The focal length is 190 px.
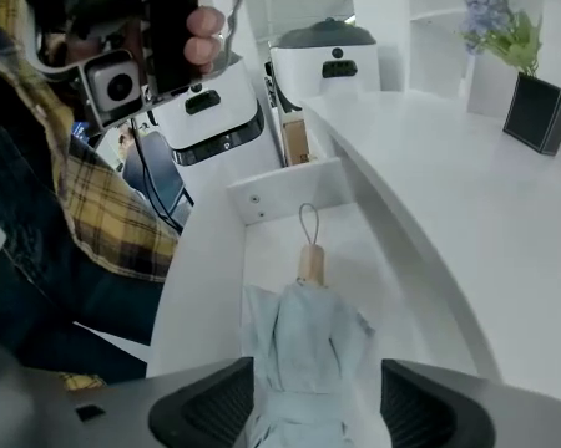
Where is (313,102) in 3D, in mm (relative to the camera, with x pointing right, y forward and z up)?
(73, 459, 316)

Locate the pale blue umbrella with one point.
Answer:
[299, 364]

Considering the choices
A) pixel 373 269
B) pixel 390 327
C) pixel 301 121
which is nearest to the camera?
pixel 390 327

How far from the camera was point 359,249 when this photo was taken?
246 millimetres

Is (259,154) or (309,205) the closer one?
(309,205)

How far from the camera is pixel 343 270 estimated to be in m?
0.230

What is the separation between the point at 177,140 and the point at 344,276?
1.046 metres

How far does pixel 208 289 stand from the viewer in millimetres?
194

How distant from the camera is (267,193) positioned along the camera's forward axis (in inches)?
12.13

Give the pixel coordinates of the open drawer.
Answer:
[198, 301]

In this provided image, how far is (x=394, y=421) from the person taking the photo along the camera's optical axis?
0.138ft

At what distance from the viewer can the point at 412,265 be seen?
204 millimetres

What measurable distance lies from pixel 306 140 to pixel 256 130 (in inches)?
15.04

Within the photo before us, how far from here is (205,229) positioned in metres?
0.229

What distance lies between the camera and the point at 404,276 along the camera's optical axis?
0.646 feet

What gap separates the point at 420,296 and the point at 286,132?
713 millimetres

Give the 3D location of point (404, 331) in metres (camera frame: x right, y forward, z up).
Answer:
(0.132, 0.152, -0.114)

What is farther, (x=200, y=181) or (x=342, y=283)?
(x=200, y=181)

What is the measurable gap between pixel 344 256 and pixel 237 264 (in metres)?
0.153
